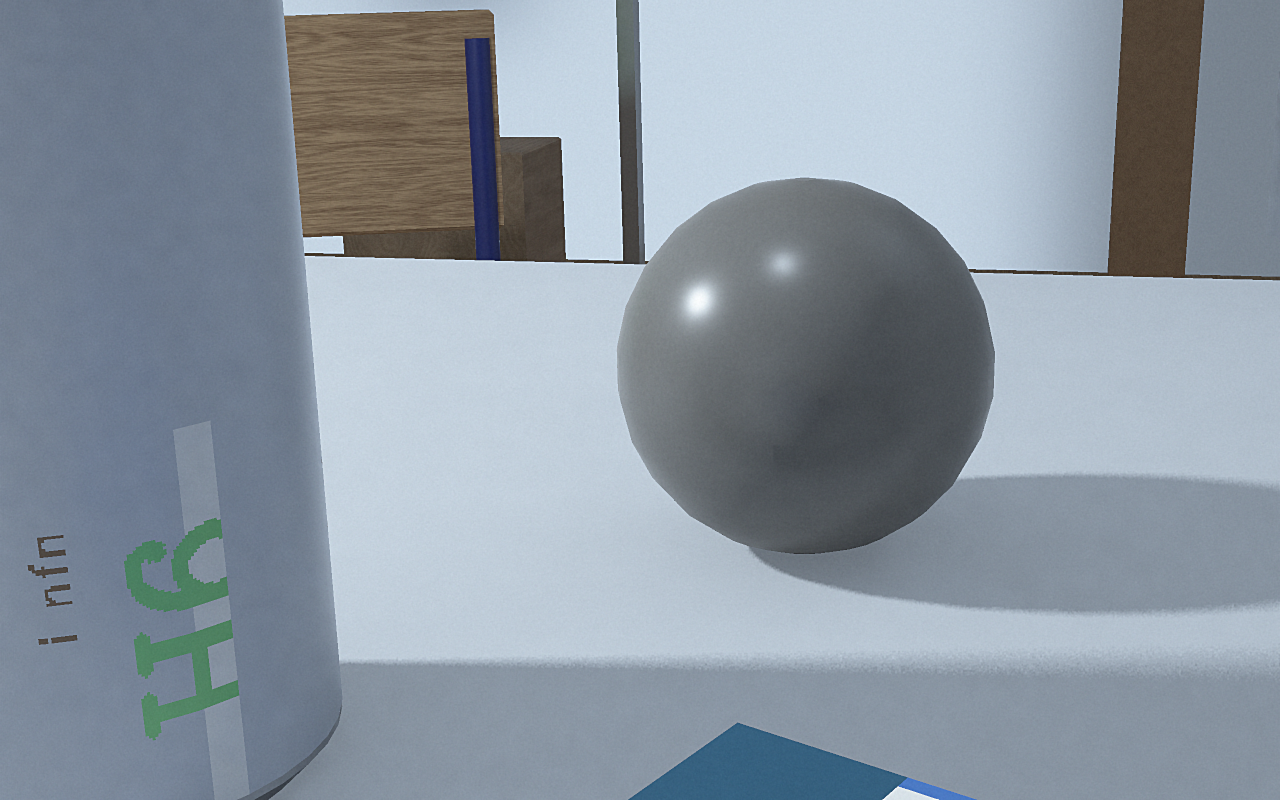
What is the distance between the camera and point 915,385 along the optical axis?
0.214 metres

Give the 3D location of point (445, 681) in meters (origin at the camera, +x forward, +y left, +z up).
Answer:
(0.203, 0.025, -0.036)

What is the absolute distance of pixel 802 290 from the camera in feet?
0.699

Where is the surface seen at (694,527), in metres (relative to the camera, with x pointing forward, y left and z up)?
(0.255, -0.009, -0.021)

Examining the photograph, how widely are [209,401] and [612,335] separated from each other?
0.229 meters

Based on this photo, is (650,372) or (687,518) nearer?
(650,372)

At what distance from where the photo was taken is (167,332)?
0.495 ft

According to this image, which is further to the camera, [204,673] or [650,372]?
[650,372]

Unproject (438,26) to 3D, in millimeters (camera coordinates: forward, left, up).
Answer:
(1741, 222, 412)

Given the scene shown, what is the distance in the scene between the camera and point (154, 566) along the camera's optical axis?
15.5 centimetres

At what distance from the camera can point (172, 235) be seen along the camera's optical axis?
150mm

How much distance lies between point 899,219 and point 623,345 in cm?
4.4

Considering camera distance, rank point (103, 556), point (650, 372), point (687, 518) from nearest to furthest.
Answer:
point (103, 556) → point (650, 372) → point (687, 518)

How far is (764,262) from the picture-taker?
0.216 m

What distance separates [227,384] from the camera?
15.7 centimetres

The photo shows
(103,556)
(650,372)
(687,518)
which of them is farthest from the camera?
(687,518)

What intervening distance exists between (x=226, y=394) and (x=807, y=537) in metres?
0.097

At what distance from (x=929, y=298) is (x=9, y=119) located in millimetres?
124

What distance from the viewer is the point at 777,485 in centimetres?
21.7

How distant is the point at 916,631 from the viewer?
0.214m

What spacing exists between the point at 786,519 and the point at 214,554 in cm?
8.9

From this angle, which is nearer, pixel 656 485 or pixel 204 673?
pixel 204 673
